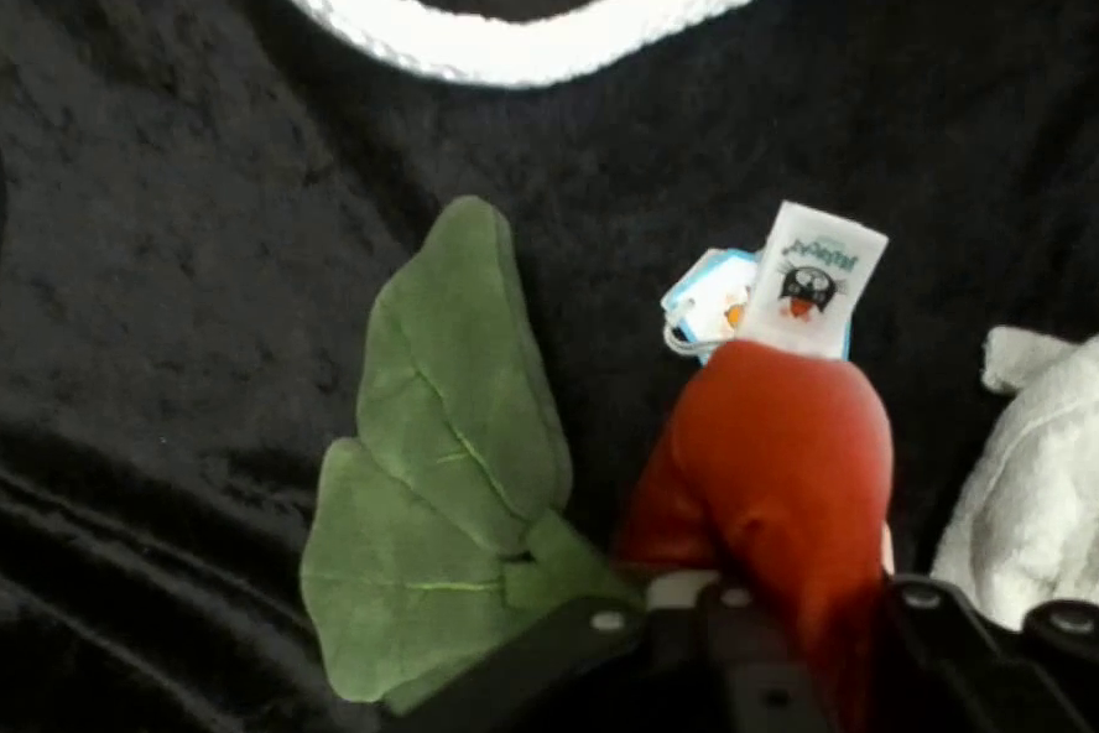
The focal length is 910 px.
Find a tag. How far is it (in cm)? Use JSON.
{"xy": [826, 249], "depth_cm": 23.5}
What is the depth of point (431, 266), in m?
0.220
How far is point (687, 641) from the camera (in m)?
0.120
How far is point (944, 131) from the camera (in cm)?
22.8
